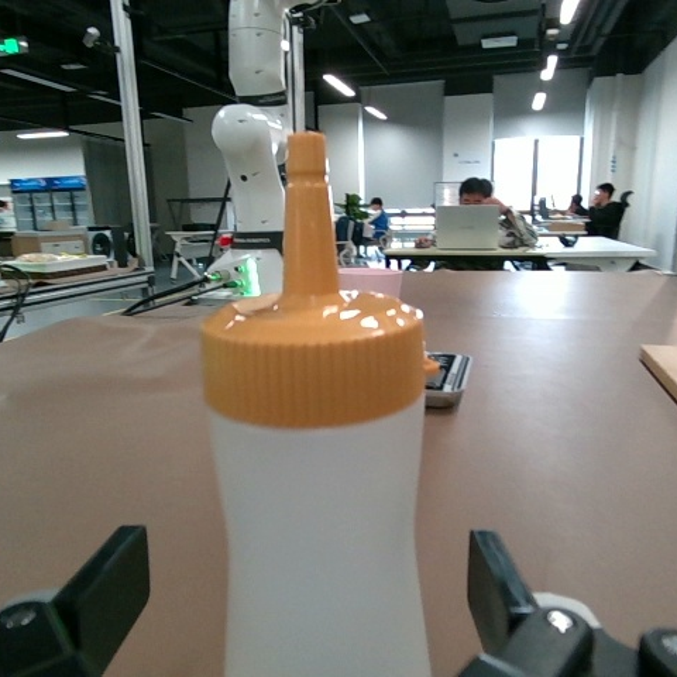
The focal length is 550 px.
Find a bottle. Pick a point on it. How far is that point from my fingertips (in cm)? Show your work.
Where the fingertips would meet: at (313, 539), depth ≈ 16.4 cm
Bottle: at (315, 366), depth ≈ 11.5 cm
Forward = object depth − fingertip depth = 11.5 − 16.4 = -4.9 cm
Right of the fingertips ≈ 0.4 cm
Down from the fingertips ≈ -5.5 cm
Total distance = √(forward² + right² + down²) = √((-4.9)² + 0.4² + (-5.5)²) = 7.4 cm
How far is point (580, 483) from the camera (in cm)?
37.0
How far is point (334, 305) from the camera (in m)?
0.125
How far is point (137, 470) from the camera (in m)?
0.400
